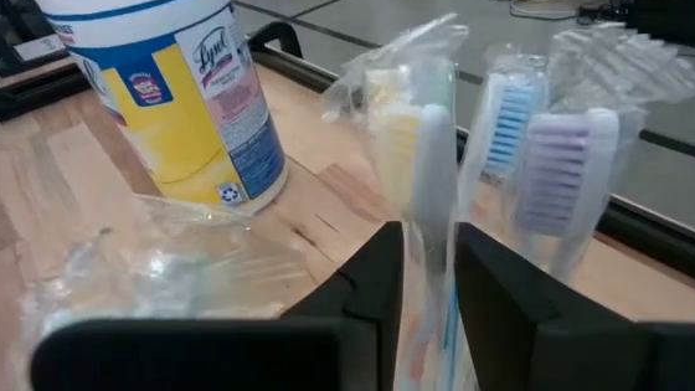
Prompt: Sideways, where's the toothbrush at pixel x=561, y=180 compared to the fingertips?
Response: 2.5 cm right

